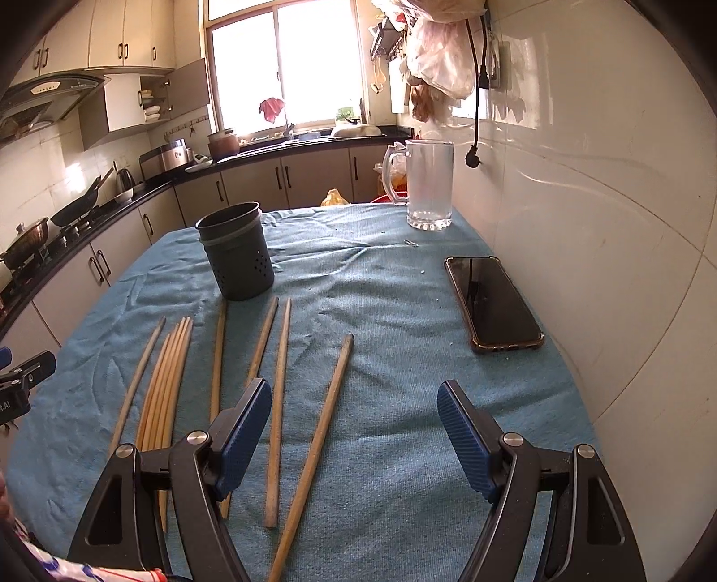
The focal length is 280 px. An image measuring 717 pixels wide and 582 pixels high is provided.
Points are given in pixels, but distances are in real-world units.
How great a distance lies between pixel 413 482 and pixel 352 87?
7.081 ft

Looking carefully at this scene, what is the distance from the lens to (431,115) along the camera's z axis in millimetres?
832

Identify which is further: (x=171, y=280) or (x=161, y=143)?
(x=161, y=143)

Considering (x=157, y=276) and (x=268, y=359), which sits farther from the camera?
(x=157, y=276)

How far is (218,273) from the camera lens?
302 mm

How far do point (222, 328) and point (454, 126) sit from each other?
83.6cm

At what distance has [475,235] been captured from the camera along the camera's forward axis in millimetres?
418

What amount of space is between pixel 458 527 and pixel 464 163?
0.812 m

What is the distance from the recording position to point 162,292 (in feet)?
1.174

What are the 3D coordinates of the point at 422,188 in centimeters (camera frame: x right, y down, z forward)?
(11.3, -20.0, 41.4)

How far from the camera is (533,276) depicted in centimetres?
43.4

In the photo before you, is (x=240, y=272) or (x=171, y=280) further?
(x=171, y=280)

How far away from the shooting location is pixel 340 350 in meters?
0.251

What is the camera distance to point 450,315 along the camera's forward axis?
0.275 meters

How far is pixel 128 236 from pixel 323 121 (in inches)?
59.34

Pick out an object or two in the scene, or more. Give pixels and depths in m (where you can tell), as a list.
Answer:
- holder (236, 250): 0.284 m
- black phone (494, 304): 0.269 m
- glass mug (427, 183)

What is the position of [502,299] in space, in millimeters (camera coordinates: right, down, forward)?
(164, -11, 273)

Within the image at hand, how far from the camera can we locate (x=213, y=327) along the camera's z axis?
0.287 metres
